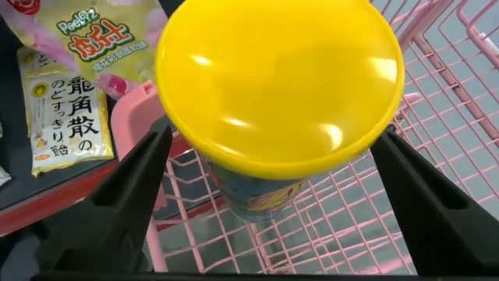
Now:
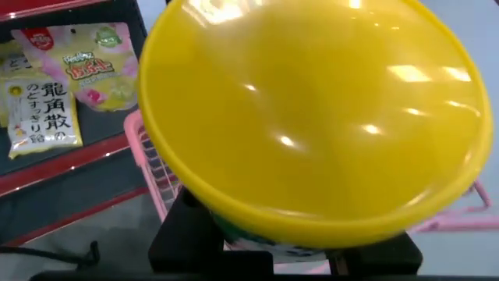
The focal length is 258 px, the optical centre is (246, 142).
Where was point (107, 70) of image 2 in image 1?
[125, 40]
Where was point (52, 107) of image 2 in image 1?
[78, 107]
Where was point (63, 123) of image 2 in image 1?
[89, 128]
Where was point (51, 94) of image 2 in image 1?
[77, 91]
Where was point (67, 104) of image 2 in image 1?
[95, 103]
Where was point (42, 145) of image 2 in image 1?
[66, 159]
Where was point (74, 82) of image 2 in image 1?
[85, 65]
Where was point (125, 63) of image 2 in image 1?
[148, 24]
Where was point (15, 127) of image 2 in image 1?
[37, 136]
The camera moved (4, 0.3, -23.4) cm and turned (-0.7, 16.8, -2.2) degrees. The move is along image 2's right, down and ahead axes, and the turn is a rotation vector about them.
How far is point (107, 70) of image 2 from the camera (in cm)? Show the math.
Same point in image 1: (125, 40)
Lens distortion: small
Corrected for the turn = (125, 40) rotated by (0.7, -16.8, 2.2) degrees = (19, 7)
Parallax in x = 19 - 107 = -88 px
Pixels from centre = 19 - 246 = -227 px
Depth = (focal length * move right - pixels from centre * move ahead) / parallax = (258 * 4 - (-227) * (-23.4)) / (-88) = (1032 - 5311.8) / (-88) = -4279.8 / (-88) = 48.6 cm
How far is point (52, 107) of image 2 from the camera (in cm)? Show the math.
Same point in image 1: (78, 107)
Lens distortion: small
Corrected for the turn = (78, 107) rotated by (0.7, -16.8, 2.2) degrees = (-58, 83)
Parallax in x = -58 - 52 = -110 px
Pixels from centre = -58 - 246 = -304 px
Depth = (focal length * move right - pixels from centre * move ahead) / parallax = (258 * 4 - (-304) * (-23.4)) / (-110) = (1032 - 7113.6) / (-110) = -6081.6 / (-110) = 55.3 cm
